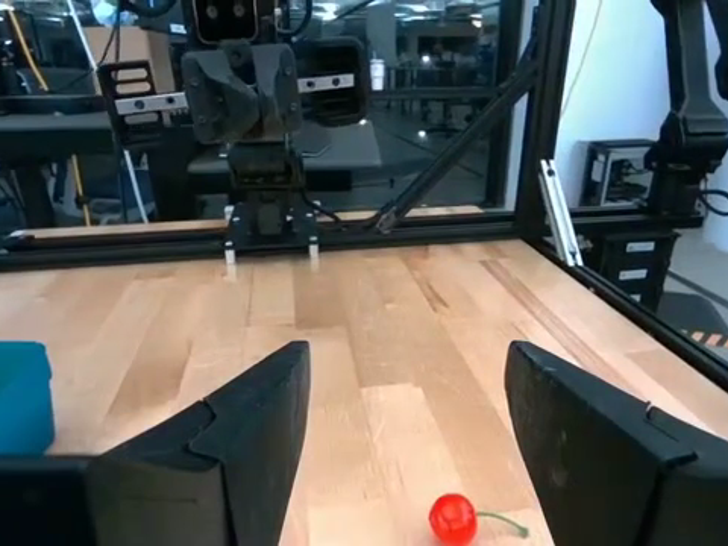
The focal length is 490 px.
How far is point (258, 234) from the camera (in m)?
0.646
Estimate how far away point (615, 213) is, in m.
0.744
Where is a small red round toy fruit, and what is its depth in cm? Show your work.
Position in the image: (451, 513)
Endpoints: (429, 520), (476, 520)
Size in pixels = 476 − 429 = 47 px
Actual size ≈ 2.4 cm
Distance = focal length × actual size / size in pixels = 490 × 2.4 / 47 = 25.0 cm
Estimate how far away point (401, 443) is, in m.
0.329
